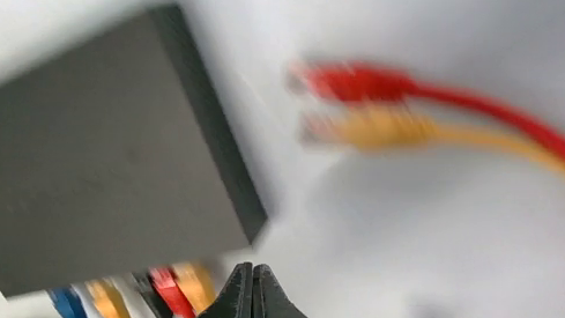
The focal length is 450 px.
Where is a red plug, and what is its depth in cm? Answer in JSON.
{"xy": [348, 83], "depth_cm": 15.3}
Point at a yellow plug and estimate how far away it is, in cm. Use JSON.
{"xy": [194, 281], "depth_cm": 20.6}
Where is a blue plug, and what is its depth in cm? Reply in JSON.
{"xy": [65, 301], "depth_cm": 24.1}
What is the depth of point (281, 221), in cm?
19.9
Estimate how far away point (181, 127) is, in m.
0.166
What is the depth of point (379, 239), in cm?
18.8
